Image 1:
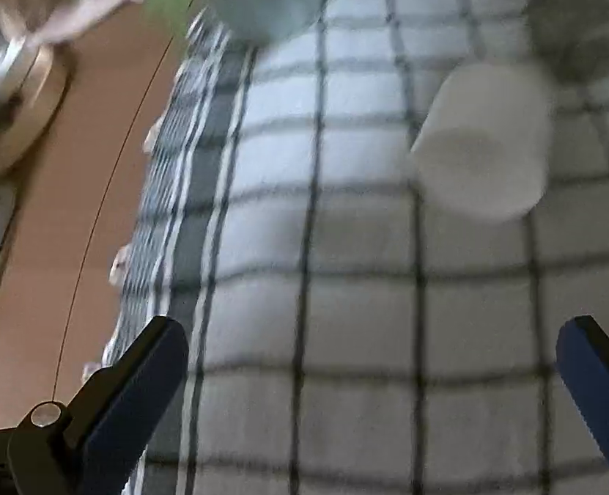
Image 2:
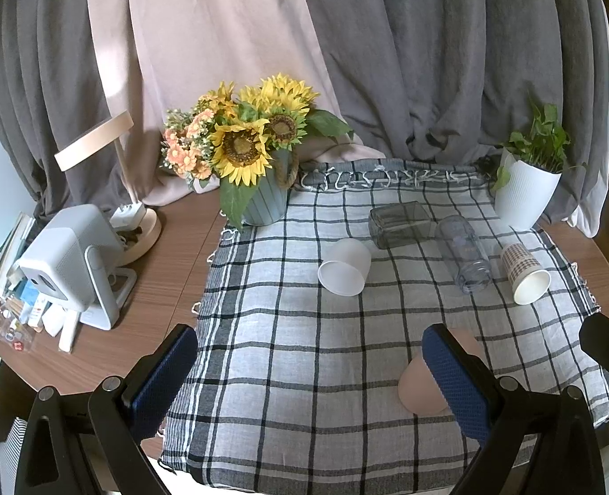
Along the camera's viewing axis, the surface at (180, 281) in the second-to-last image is 26.9 centimeters out.
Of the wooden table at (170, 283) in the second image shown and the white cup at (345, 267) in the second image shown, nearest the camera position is the white cup.
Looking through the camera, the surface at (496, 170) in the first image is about 19.3 centimeters away.
